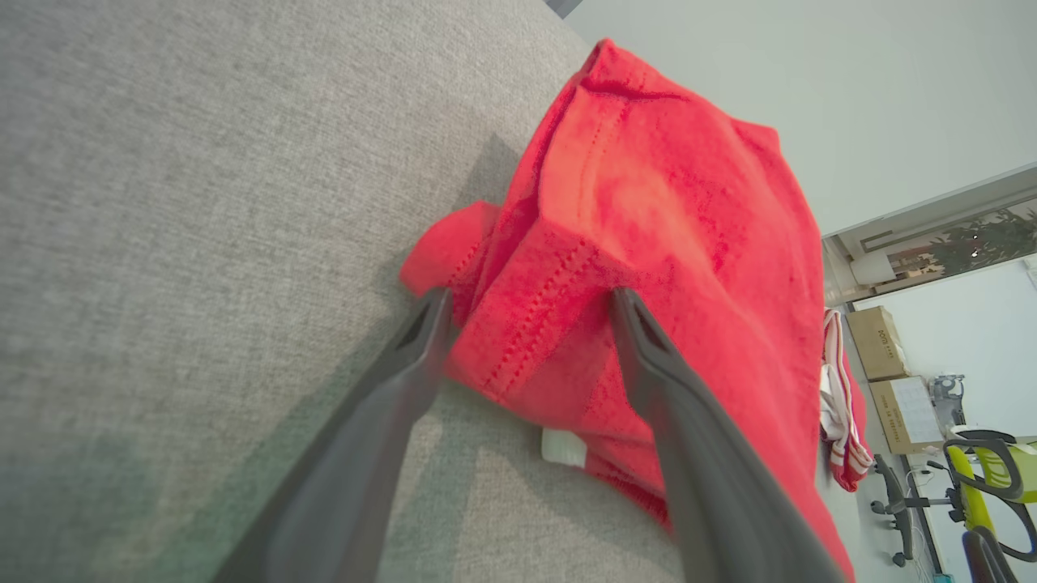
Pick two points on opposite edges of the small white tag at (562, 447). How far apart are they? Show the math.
True size ~ 1.5 cm
Endpoints: (541, 444), (586, 451)
Size in the image = sqrt((586 - 541)**2 + (451 - 444)**2) = 46 px
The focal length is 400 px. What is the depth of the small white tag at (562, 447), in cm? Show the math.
Depth = focal length * true size / size in the image = 400 * 1.5 / 46 = 13.0 cm
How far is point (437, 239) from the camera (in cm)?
11.3
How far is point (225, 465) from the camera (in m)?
0.078
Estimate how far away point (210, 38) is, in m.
0.098
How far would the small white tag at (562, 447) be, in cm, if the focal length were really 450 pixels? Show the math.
Depth = focal length * true size / size in the image = 450 * 1.5 / 46 = 14.7 cm
